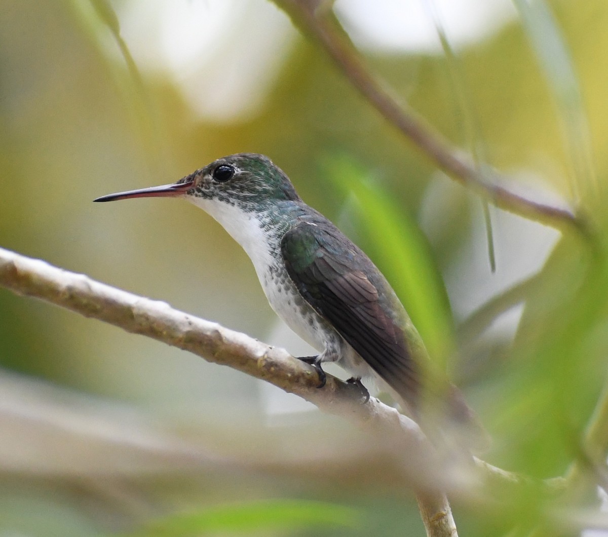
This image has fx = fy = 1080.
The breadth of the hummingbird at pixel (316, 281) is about 2.2 centimetres.
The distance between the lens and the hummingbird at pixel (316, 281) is 22.8 centimetres.
